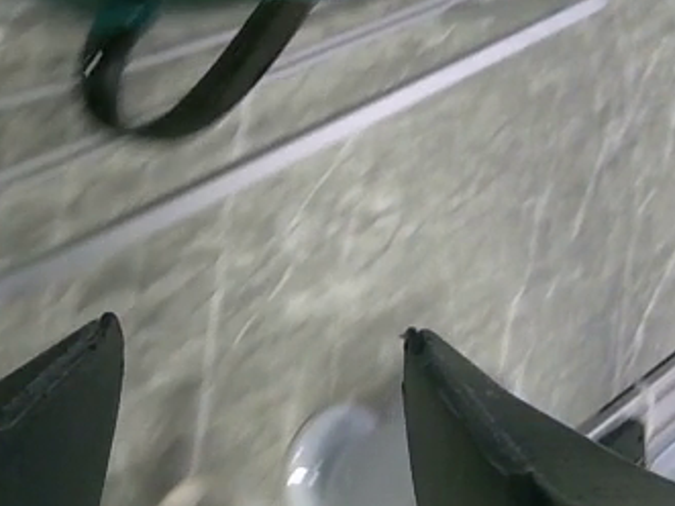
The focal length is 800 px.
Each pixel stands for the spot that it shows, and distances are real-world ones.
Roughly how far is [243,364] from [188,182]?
0.289 ft

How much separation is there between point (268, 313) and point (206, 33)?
0.126m

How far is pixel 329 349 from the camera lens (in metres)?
0.395

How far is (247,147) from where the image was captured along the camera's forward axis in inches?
13.56

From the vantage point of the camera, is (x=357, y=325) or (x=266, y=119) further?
(x=357, y=325)

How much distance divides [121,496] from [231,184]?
13.9 centimetres

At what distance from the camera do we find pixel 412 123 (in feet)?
1.352

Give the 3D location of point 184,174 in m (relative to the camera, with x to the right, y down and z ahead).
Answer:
(-0.063, -0.032, 0.325)

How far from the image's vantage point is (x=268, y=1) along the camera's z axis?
17.3 cm

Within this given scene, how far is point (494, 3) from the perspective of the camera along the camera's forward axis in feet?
1.450

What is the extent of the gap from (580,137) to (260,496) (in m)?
0.303

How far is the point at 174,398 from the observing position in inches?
13.29

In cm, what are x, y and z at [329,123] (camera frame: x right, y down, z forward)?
(-0.4, -6.1, 37.4)

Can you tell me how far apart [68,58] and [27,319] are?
0.097m

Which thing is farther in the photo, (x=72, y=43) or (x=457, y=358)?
(x=72, y=43)

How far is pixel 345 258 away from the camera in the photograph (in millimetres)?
394

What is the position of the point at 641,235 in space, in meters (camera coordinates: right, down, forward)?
(0.219, -0.013, 0.590)

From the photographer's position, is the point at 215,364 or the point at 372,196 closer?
the point at 215,364

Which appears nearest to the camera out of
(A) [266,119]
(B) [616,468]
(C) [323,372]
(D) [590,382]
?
(B) [616,468]

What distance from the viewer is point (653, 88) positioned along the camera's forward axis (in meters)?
0.574

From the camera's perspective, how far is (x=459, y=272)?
1.494ft

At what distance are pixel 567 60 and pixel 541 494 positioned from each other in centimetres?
46.1

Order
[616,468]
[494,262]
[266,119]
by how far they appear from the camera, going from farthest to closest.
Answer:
[494,262]
[266,119]
[616,468]
